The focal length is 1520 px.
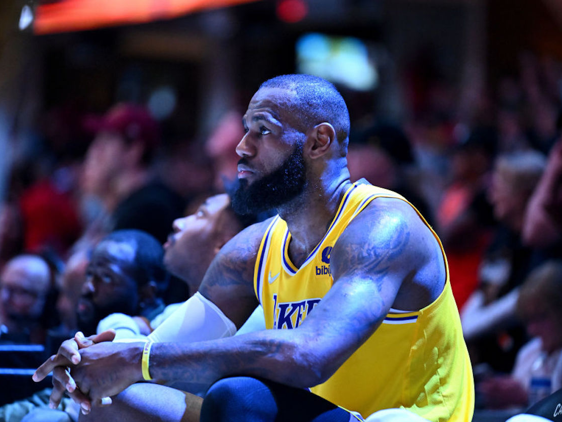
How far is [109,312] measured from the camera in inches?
244

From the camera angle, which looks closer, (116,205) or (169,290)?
(169,290)

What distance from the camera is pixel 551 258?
323 inches

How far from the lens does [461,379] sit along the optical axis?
4.75 meters

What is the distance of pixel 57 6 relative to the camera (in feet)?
54.1

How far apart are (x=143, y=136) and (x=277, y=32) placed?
1487 cm

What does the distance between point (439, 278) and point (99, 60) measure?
71.7 feet

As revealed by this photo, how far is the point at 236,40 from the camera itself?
24889mm

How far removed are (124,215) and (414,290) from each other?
4231 millimetres

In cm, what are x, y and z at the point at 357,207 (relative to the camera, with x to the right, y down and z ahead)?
(23, -1, 470)

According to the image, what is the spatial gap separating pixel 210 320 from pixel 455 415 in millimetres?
1091

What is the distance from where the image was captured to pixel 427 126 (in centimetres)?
1732

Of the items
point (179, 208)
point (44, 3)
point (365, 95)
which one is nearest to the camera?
point (179, 208)

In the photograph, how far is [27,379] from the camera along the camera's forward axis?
19.4ft

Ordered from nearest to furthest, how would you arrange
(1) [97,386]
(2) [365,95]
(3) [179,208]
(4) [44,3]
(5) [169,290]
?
(1) [97,386] < (5) [169,290] < (3) [179,208] < (4) [44,3] < (2) [365,95]

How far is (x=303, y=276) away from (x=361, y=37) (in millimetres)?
20815

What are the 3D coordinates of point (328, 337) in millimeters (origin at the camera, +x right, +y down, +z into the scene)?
(124, 331, 3992)

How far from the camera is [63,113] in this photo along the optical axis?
2113 centimetres

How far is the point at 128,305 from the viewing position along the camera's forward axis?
626cm

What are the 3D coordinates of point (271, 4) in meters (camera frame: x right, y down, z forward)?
(-0.14, -3.06, 22.62)

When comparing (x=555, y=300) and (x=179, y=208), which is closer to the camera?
(x=555, y=300)

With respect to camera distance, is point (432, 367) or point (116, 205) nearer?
point (432, 367)

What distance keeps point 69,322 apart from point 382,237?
395cm
